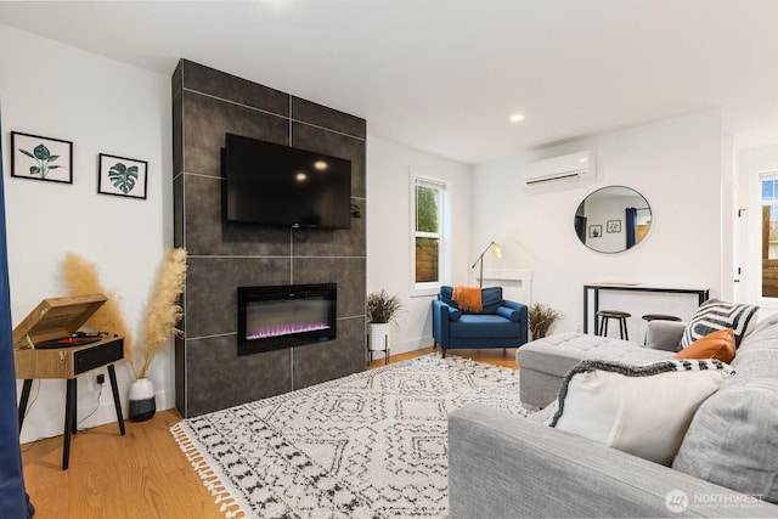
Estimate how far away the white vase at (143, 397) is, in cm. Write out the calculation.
Endpoints: (142, 378), (142, 421)
True size ≈ 30.3 cm
Apparent size = 421 - 378 = 43 px
Focal length ≈ 380 px
Distance = focal length · true size / apparent size = 380 · 30.3 / 43 = 267.8 cm
